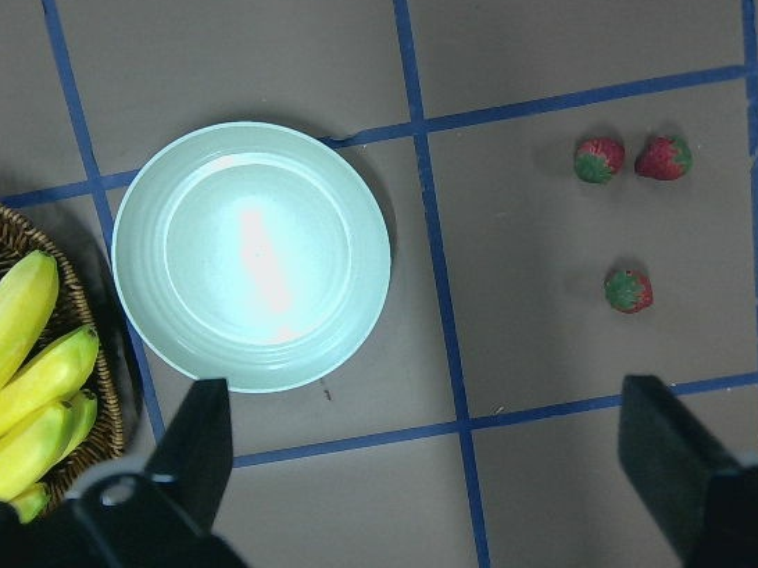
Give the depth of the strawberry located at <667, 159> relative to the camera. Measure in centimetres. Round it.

44 centimetres

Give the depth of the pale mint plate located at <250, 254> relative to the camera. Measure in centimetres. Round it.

47 centimetres

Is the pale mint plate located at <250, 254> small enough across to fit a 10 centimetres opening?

no

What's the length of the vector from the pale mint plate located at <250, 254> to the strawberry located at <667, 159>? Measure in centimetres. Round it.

30 centimetres

